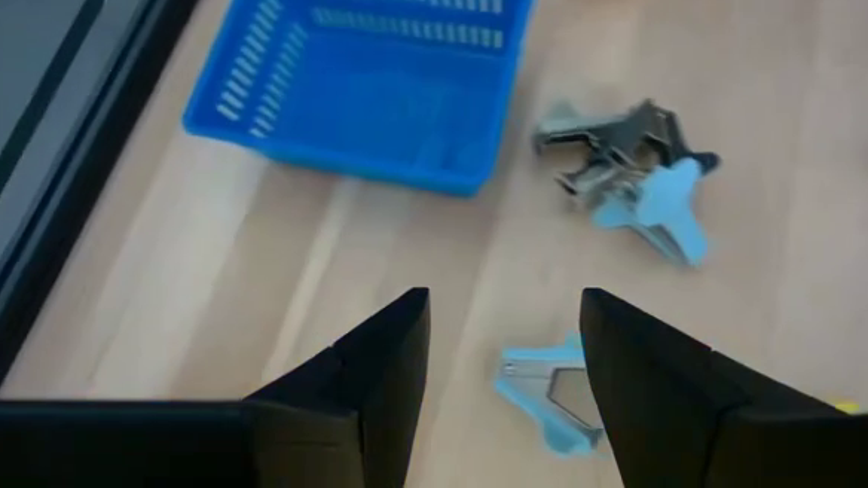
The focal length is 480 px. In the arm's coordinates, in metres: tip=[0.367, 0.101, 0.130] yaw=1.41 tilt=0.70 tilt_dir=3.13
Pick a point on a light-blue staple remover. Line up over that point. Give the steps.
Light-blue staple remover: at (552, 396)
Going straight down, the gripper lands at: (515, 353)
Error right in the picture ≈ 0.017 m
Error up in the picture ≈ -0.019 m
Picture right, in the arm's axes = (cos(yaw), sin(yaw)) = (cos(1.41), sin(1.41)) = (0.160, 0.987)
Picture up, in the arm's axes = (-sin(yaw), cos(yaw)) = (-0.987, 0.160)
Move = error right × picture right + error up × picture up = 0.017 × (0.160, 0.987) + (-0.019) × (-0.987, 0.160) = (0.021, 0.014) m
Goal = tip + move = (0.367, 0.101) + (0.021, 0.014) = (0.388, 0.115) m
Length of the move = √(0.021² + 0.014²) = 0.025 m
Lined up to begin with (within 0.02 m)? 0.025 ≥ 0.02, so no
